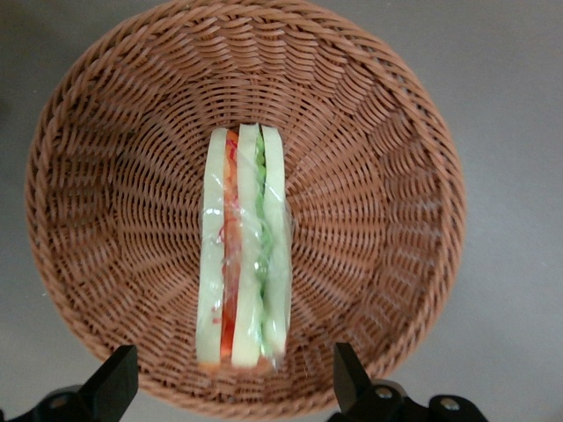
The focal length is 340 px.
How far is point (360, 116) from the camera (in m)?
0.238
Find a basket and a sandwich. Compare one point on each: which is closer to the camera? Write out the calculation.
Basket: pixel (387, 176), depth ≈ 25.1 cm
Sandwich: pixel (244, 247), depth ≈ 18.3 cm
Comparison: 18.3 < 25.1
Answer: sandwich
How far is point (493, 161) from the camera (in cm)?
26.2
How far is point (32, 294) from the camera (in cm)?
30.7
